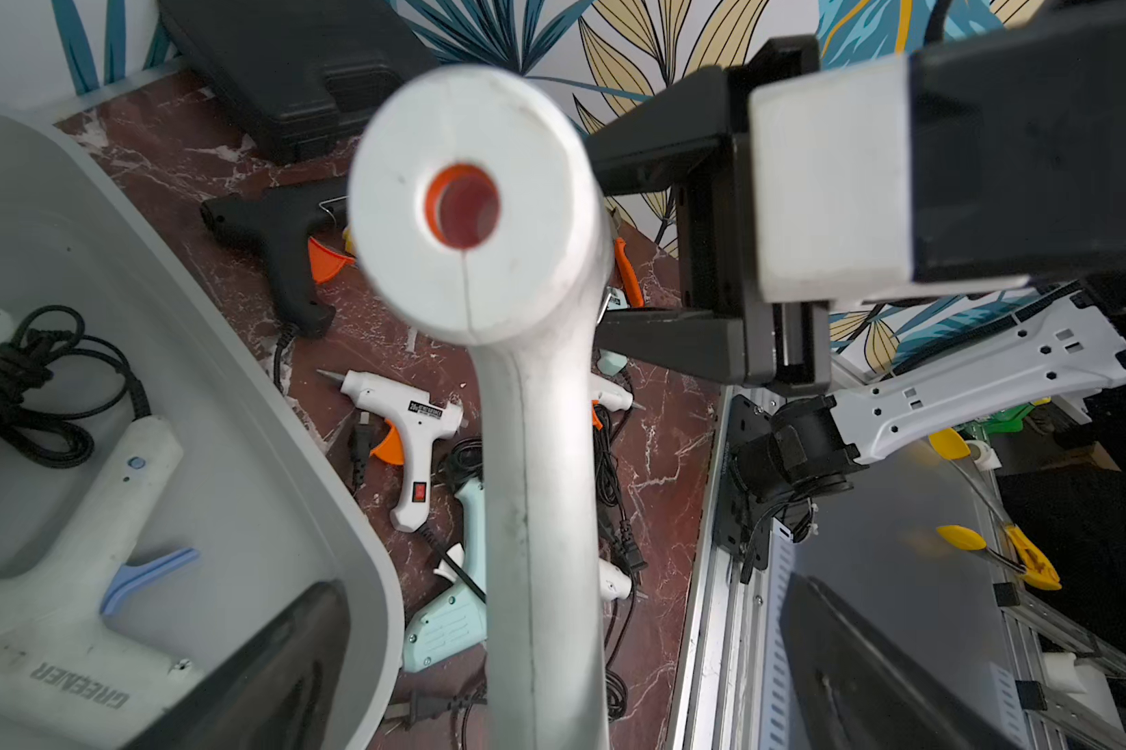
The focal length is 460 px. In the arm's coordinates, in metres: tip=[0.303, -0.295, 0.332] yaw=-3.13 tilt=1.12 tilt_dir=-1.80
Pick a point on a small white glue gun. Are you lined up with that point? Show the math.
Small white glue gun: at (426, 423)
Spot straight below the gripper: (558, 600)
Offset right in the image ≈ 0.010 m, ignoring height (the point only appears left of the landing spot because of the viewpoint)
Offset up in the image ≈ 0.158 m
Image right, in the arm's axes = (cos(yaw), sin(yaw)) = (cos(-3.13), sin(-3.13)) = (-1.000, -0.012)
Image up, in the arm's axes = (-sin(yaw), cos(yaw)) = (0.012, -1.000)
Move = offset right · image right + offset up · image up = 0.010 · (-1.000, -0.012) + 0.158 · (0.012, -1.000) = (-0.008, -0.158) m
Target = tip + move = (0.303, -0.295) + (-0.008, -0.158) = (0.295, -0.453) m
Distance to move = √((-0.008)² + (-0.158)²) = 0.158 m
Lined up (within 0.02 m)? 0.158 ≥ 0.02, so no
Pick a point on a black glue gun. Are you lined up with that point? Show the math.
Black glue gun: at (271, 224)
Spot straight below the gripper: (558, 600)
Offset right in the image ≈ -0.155 m
Offset up in the image ≈ 0.298 m
Image right, in the arm's axes = (cos(yaw), sin(yaw)) = (cos(-3.13), sin(-3.13)) = (-1.000, -0.012)
Image up, in the arm's axes = (-sin(yaw), cos(yaw)) = (0.012, -1.000)
Move = offset right · image right + offset up · image up = -0.155 · (-1.000, -0.012) + 0.298 · (0.012, -1.000) = (0.159, -0.296) m
Target = tip + move = (0.303, -0.295) + (0.159, -0.296) = (0.462, -0.591) m
Distance to move = √(0.159² + (-0.296)²) = 0.336 m
Lined up (within 0.02 m)? 0.336 ≥ 0.02, so no
